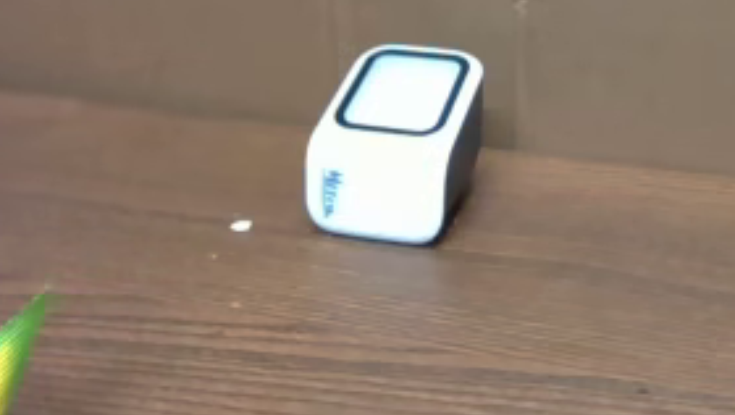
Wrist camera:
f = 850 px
Operator: How far is the point at x=216, y=379 from where the picture was taken? Measure in meters. Answer in JSON.
Robot: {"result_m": 0.426}
Operator: Report the depth value at the point at x=717, y=114. Measure in meters. Answer in JSON.
Robot: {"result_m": 0.574}
Operator: Would the point at x=500, y=263 be more than 0.81 metres from the camera in this shot? Answer in JSON.
Robot: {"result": false}
Operator: the depth at the point at x=48, y=203? Measure in meters. Answer in JSON.
Robot: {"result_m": 0.613}
Operator: Depth reading at the point at x=216, y=187? Measure in meters. Answer in JSON.
Robot: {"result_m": 0.619}
